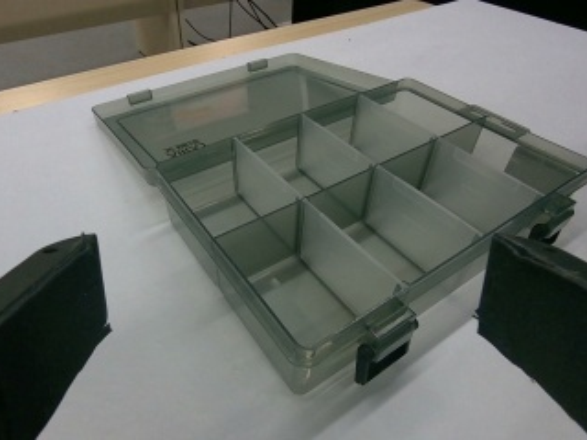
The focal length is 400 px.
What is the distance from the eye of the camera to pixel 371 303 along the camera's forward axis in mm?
182

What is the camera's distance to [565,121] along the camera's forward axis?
0.348 meters

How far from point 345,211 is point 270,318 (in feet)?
0.311

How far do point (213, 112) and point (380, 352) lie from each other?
24.1cm

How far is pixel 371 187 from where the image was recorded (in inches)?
8.69

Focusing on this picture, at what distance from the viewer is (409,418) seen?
16.4cm

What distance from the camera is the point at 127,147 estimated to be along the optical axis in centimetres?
27.3

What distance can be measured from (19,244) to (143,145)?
0.108m

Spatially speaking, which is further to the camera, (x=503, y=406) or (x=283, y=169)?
(x=283, y=169)

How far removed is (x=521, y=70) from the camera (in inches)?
16.44

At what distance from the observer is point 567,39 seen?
0.485 m

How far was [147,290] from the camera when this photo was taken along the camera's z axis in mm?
198

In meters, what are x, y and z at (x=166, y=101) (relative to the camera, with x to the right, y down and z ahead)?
(-0.109, -0.101, 0.330)

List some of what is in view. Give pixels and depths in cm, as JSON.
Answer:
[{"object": "box", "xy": [266, 321], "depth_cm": 14.8}]

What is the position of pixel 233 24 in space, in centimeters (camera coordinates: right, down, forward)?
(-32.9, -107.1, 215.6)

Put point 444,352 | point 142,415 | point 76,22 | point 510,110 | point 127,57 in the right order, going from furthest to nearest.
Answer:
point 127,57, point 76,22, point 510,110, point 444,352, point 142,415

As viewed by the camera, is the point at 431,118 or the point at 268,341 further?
the point at 431,118

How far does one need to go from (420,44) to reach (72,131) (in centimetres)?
37.3
